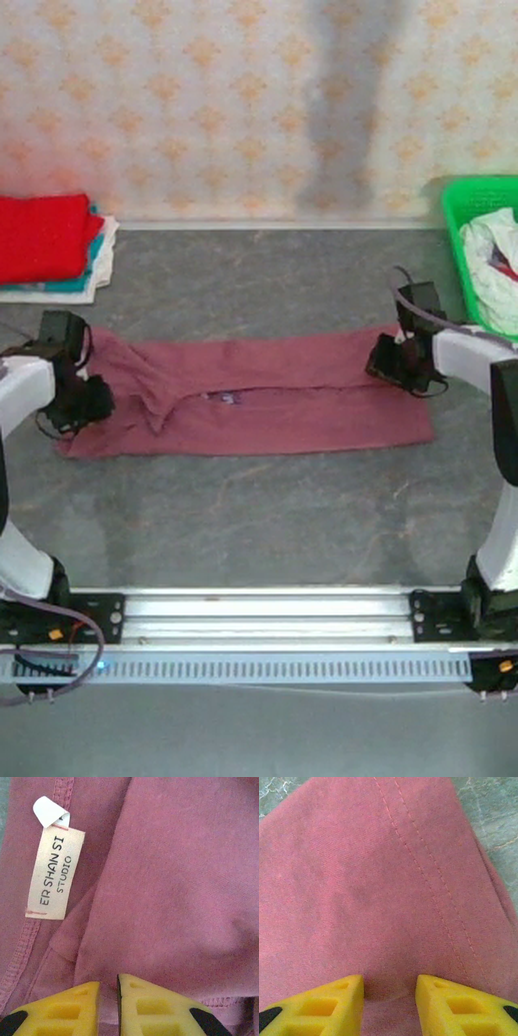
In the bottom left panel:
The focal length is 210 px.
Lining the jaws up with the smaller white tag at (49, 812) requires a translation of 2.3 cm to the left and 6.9 cm up.
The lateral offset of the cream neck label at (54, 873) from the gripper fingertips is 2.3 cm to the left.
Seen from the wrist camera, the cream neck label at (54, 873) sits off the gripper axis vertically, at 4.6 cm up.
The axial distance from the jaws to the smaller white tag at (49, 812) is 2.1 cm.
